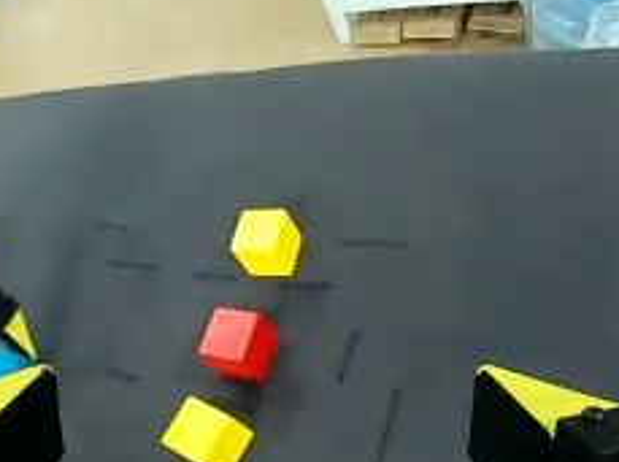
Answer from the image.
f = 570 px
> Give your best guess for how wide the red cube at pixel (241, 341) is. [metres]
0.039 metres.
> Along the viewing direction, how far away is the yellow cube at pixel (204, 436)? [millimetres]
266 millimetres.
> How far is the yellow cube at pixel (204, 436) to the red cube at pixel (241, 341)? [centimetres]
5.6 centimetres.
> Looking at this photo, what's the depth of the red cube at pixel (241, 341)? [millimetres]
297 millimetres.
